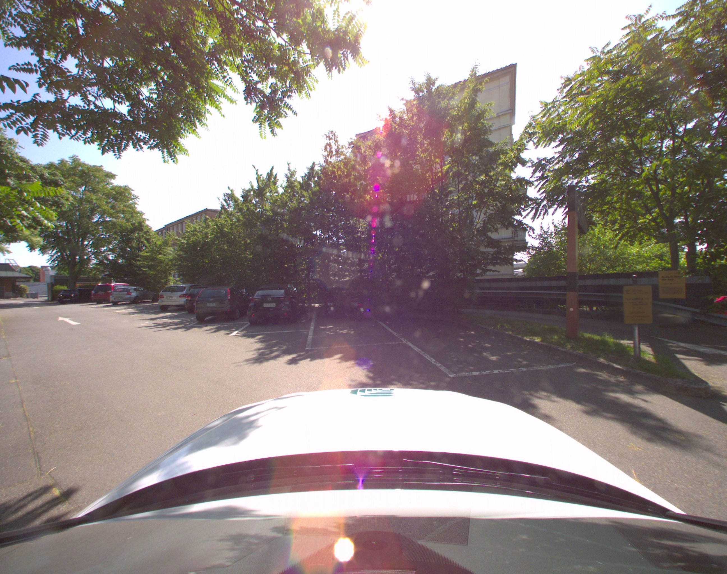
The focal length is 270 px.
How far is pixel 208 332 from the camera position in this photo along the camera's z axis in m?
8.90

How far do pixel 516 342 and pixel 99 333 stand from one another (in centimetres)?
1319

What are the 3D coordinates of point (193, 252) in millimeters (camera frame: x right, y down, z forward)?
(-12855, -2395, 20001)

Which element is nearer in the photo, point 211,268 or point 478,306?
point 478,306

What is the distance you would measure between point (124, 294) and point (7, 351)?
1798cm

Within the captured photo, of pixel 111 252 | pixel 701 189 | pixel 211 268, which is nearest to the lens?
pixel 701 189

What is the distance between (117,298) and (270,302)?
20559mm

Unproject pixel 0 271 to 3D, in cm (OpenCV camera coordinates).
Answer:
(-5536, -212, 4092)

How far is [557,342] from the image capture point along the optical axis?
5.57 metres

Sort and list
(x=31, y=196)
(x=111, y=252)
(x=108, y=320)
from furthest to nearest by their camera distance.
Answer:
(x=111, y=252)
(x=108, y=320)
(x=31, y=196)

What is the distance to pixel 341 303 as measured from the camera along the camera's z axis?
13452mm

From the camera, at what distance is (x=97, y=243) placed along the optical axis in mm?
29276

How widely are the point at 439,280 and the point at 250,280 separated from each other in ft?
39.0

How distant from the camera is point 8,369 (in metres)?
5.57

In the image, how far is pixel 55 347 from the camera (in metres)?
7.60

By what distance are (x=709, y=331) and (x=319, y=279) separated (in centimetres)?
1310

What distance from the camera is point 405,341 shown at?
6.80 metres

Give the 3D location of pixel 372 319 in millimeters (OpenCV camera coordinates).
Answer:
(164, 1296, 10533)

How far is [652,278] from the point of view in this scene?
29.0 ft

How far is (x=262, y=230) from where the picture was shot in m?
15.8

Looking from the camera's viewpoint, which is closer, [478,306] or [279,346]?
[279,346]

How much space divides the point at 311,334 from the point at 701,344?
29.6 ft

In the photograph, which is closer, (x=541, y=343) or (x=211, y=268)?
(x=541, y=343)
